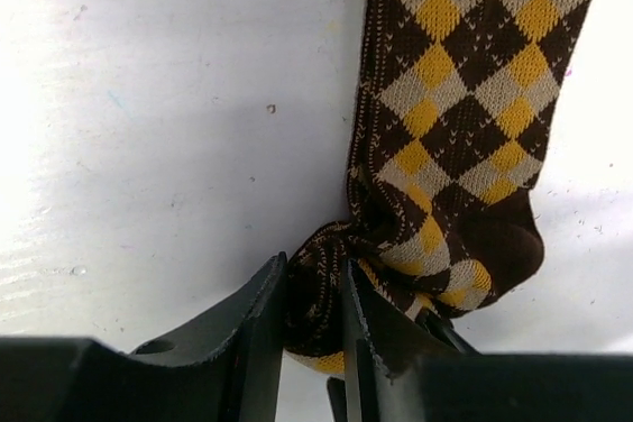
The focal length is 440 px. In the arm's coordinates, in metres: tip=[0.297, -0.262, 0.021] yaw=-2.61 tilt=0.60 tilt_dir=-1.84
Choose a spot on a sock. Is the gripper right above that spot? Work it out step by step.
Sock: at (474, 24)
Where the gripper would land: (314, 267)
Offset right in the picture: about 0.055 m
Offset up in the picture: about 0.076 m
Picture right, in the arm's axes = (cos(yaw), sin(yaw)) = (cos(-2.61), sin(-2.61)) = (-0.862, -0.507)
Picture up, in the arm's axes = (-sin(yaw), cos(yaw)) = (0.507, -0.862)
Move = offset right * picture right + offset up * picture up = 0.055 * (-0.862, -0.507) + 0.076 * (0.507, -0.862) = (-0.009, -0.093) m
Goal = tip + move = (0.297, -0.262) + (-0.009, -0.093) = (0.288, -0.355) m
Distance to move = sqrt((-0.009)^2 + (-0.093)^2) = 0.093 m
Lined up (within 0.02 m)? 0.093 >= 0.02, so no
